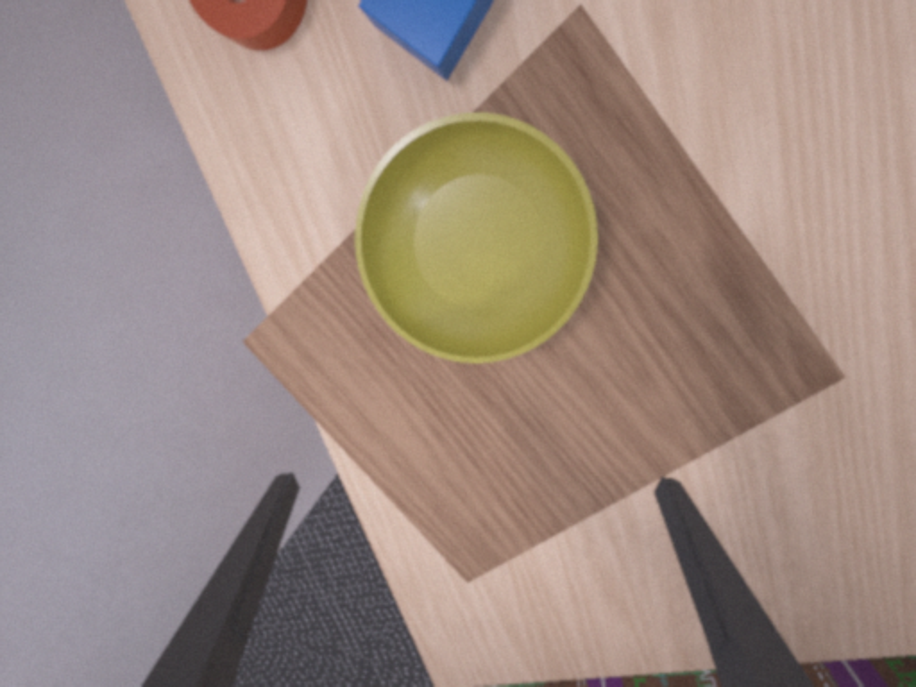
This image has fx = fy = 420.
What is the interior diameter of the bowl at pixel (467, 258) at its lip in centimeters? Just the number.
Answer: 13
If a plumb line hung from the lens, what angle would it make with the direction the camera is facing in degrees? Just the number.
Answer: 19
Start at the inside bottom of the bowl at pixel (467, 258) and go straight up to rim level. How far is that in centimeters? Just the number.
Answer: 3
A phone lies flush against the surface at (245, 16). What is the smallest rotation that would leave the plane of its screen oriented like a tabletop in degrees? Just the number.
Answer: 0
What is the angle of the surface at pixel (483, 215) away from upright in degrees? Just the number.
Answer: 90
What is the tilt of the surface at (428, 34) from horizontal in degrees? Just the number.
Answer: 0
